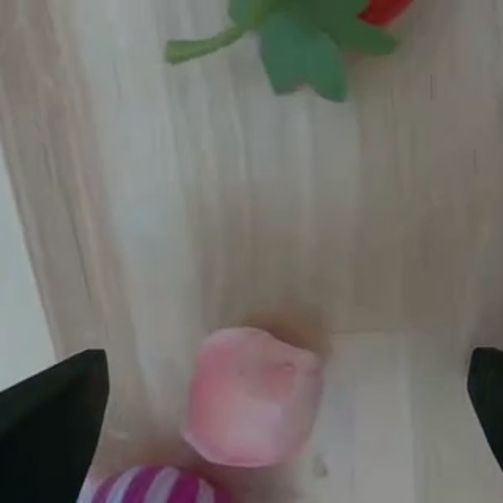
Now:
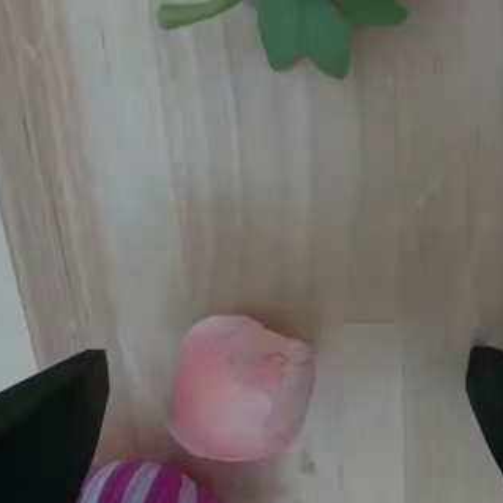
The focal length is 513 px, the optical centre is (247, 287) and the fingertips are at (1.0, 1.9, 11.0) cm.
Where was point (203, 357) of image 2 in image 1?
[218, 367]
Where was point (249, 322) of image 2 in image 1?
[261, 333]
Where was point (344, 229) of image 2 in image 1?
[347, 240]
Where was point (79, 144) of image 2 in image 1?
[97, 167]
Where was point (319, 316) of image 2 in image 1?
[327, 324]
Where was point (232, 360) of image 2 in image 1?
[245, 370]
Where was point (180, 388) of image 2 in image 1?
[196, 397]
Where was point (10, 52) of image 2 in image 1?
[30, 83]
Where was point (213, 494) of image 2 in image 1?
[231, 498]
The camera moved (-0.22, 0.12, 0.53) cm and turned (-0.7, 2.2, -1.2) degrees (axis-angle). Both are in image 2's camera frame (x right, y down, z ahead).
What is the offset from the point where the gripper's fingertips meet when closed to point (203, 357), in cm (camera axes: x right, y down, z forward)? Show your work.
Same point in image 1: (218, 367)
Lens distortion: small
Corrected for the turn = (218, 367) rotated by (0.7, -2.2, 1.2) degrees = (197, 360)
Shift in x = 197 − 203 = -6 px, too small to triangulate
Depth by eye ≈ 10.5 cm
Right of the camera = (x − centre x) × depth ÷ focal length = (203 − 247) × 10.5 ÷ 513 = -0.9 cm
Down from the camera = (y − centre y) × depth ÷ focal length = (357 − 287) × 10.5 ÷ 513 = 1.4 cm
From the fingertips = (right, down, depth) − fingertips = (-0.9, 1.4, 10.5) − (1.0, 1.9, 11.0) = (-1.9, -0.5, -0.5) cm
Is that point where the fingertips would close? yes
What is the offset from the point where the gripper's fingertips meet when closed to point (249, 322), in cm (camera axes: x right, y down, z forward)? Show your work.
Same point in image 1: (261, 333)
Lens distortion: small
Corrected for the turn = (261, 333) rotated by (0.7, -2.2, 1.2) degrees = (240, 327)
Shift in x = 240 − 249 = -9 px, too small to triangulate
Depth by eye ≈ 11.1 cm
Right of the camera = (x − centre x) × depth ÷ focal length = (249 − 247) × 11.1 ÷ 513 = 0.0 cm
Down from the camera = (y − centre y) × depth ÷ focal length = (322 − 287) × 11.1 ÷ 513 = 0.8 cm
From the fingertips = (right, down, depth) − fingertips = (0.0, 0.8, 11.1) − (1.0, 1.9, 11.0) = (-1.0, -1.1, 0.1) cm
Is that point where the fingertips would close? maybe
